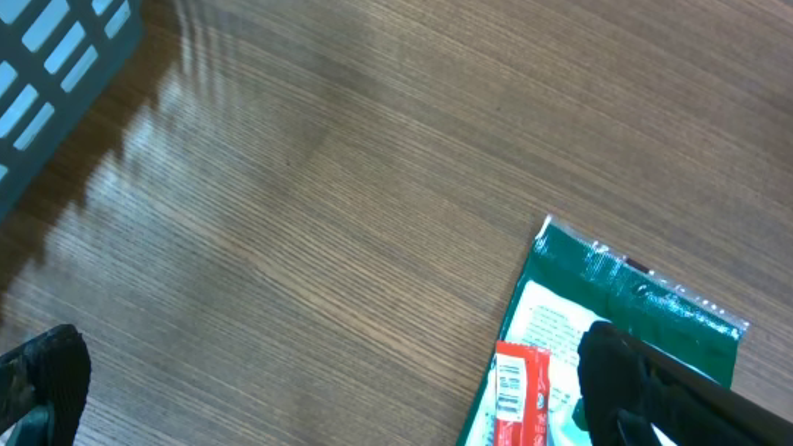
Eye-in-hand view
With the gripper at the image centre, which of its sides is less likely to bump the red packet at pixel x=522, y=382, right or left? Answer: Left
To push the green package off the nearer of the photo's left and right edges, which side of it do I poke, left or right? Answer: Left
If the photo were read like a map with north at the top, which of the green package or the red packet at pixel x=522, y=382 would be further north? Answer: The green package
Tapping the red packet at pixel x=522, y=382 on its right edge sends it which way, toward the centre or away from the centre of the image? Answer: Toward the centre
